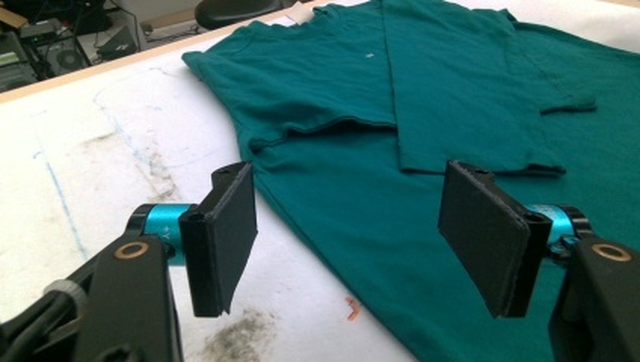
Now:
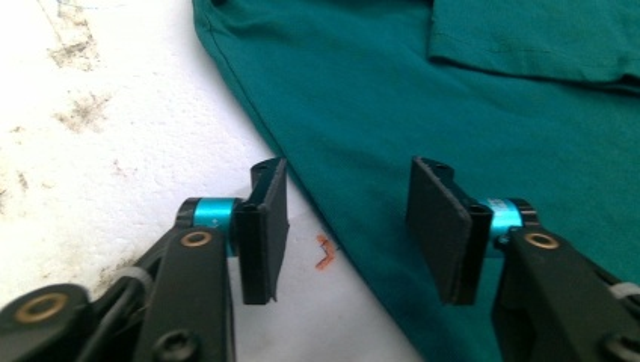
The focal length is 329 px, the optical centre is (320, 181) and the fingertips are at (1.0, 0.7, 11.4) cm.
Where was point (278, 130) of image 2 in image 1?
[309, 231]
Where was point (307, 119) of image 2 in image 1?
[327, 221]
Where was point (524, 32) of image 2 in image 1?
[461, 144]
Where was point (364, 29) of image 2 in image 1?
[355, 157]
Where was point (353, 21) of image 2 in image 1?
[347, 153]
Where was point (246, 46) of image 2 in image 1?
[278, 178]
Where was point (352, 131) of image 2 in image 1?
[358, 226]
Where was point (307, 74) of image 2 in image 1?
[322, 192]
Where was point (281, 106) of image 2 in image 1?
[308, 215]
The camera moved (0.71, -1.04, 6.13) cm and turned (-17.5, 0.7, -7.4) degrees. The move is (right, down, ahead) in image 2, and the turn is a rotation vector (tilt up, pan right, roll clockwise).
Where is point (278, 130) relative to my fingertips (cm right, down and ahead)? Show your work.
Match in image 1: (309, 231)
Lens distortion: small
Corrected for the turn = (309, 231) rotated by (17.5, -0.7, 7.4) degrees = (305, 128)
Shift in x = 305 - 278 = 27 px
Pixels from centre = 305 - 320 = -15 px
Depth = (focal length * move right - pixels from centre * move ahead) / shift = (329 * 0.71 - (-15) * 6.13) / 27 = (233.59 - (-91.95)) / 27 = 325.54 / 27 = 12.1 cm
Right of the camera = (x - centre x) * depth / focal length = (278 - 320) * 12.1 / 329 = -1.5 cm
Down from the camera = (y - centre y) * depth / focal length = (130 - 181) * 12.1 / 329 = -1.9 cm
From the fingertips = (right, down, depth) - fingertips = (-1.5, -1.9, 12.1) - (1.0, 0.7, 11.4) = (-2.5, -2.6, 0.7) cm
If I closed now, would that point be between the fingertips? no
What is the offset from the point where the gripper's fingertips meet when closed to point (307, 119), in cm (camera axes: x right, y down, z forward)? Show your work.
Match in image 1: (327, 221)
Lens distortion: small
Corrected for the turn = (327, 221) rotated by (17.5, -0.7, 7.4) degrees = (324, 120)
Shift in x = 324 - 307 = 17 px
Pixels from centre = 324 - 320 = 4 px
Depth = (focal length * move right - pixels from centre * move ahead) / shift = (329 * 0.71 - 4 * 6.13) / 17 = (233.59 - 24.52) / 17 = 209.07 / 17 = 12.3 cm
Right of the camera = (x - centre x) * depth / focal length = (307 - 320) * 12.3 / 329 = -0.5 cm
Down from the camera = (y - centre y) * depth / focal length = (119 - 181) * 12.3 / 329 = -2.3 cm
From the fingertips = (right, down, depth) - fingertips = (-0.5, -2.3, 12.3) - (1.0, 0.7, 11.4) = (-1.5, -3.0, 0.9) cm
If I closed now, would that point be between the fingertips? no
